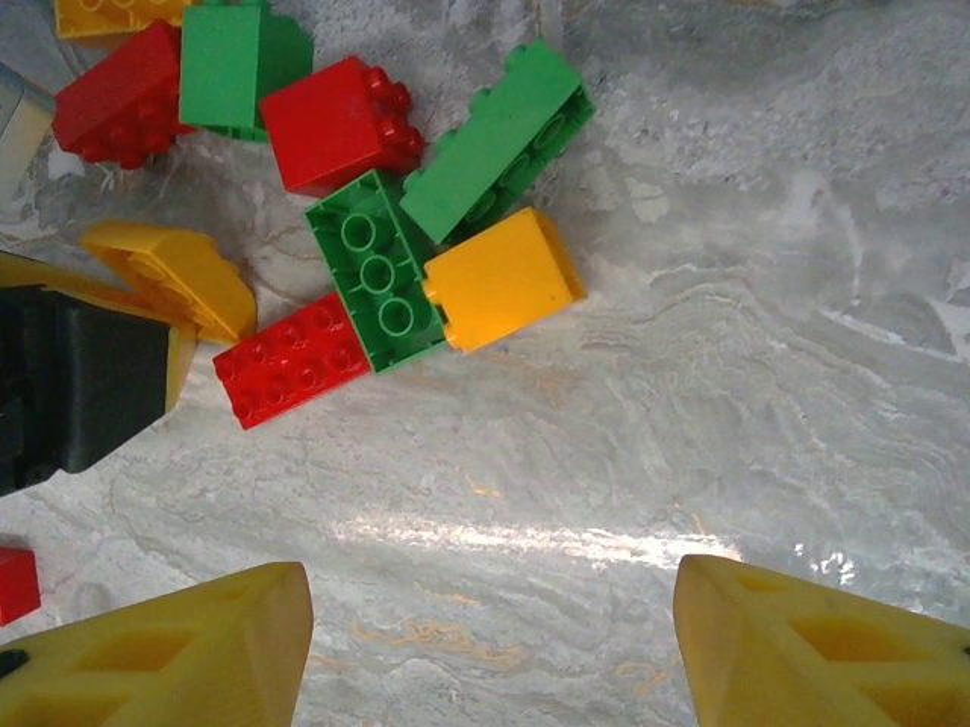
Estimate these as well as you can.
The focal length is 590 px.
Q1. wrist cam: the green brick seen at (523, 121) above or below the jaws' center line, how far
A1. 2.5 in up.

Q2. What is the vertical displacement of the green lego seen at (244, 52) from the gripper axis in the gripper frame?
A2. 3.3 in up.

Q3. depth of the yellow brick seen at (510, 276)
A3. About 7.1 in.

